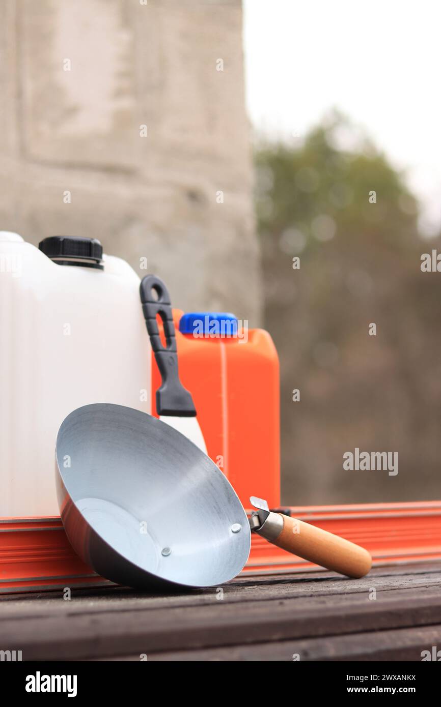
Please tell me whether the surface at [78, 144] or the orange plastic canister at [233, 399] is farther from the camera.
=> The surface at [78, 144].
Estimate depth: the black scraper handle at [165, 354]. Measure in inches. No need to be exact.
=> Around 46 inches.
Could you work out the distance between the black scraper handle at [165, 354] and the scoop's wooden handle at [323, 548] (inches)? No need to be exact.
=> Around 9 inches.
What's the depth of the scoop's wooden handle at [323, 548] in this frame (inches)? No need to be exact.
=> Around 42 inches.
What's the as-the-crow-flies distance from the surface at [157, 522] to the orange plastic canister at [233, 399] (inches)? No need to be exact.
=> Around 8 inches.
